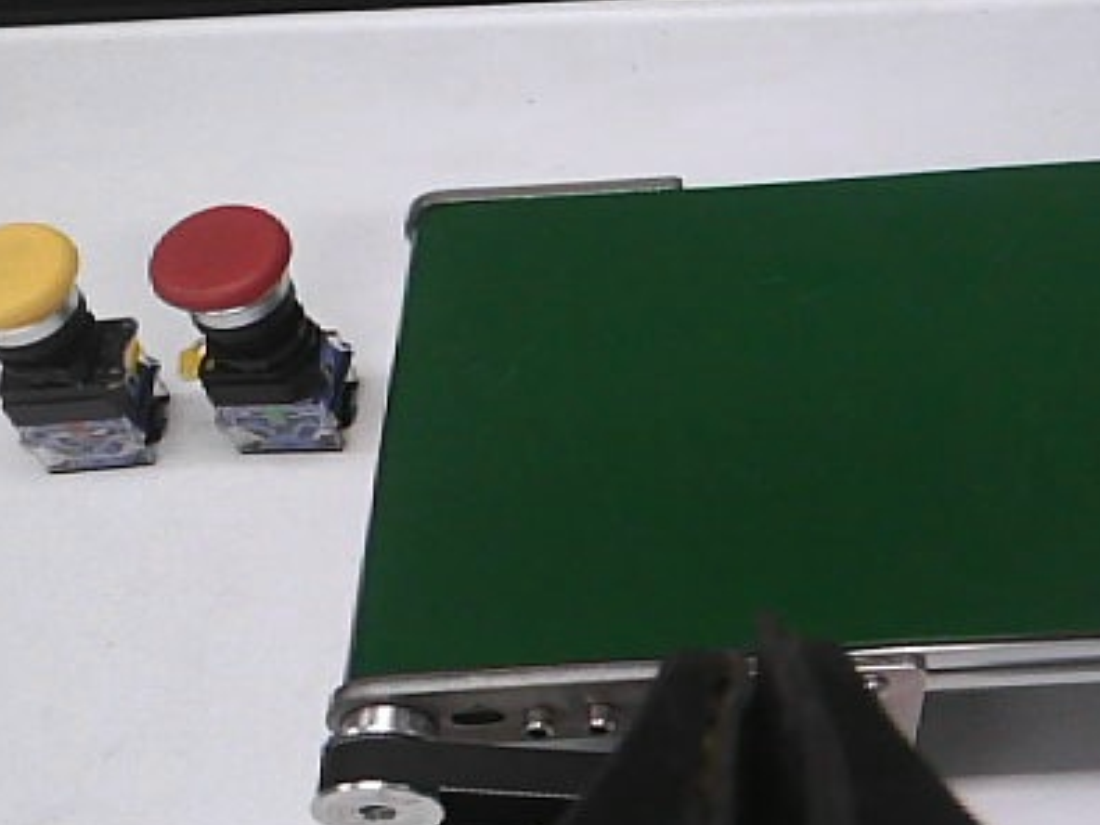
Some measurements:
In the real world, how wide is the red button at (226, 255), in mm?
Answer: About 37 millimeters.
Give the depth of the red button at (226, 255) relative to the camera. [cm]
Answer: About 37.6 centimeters.
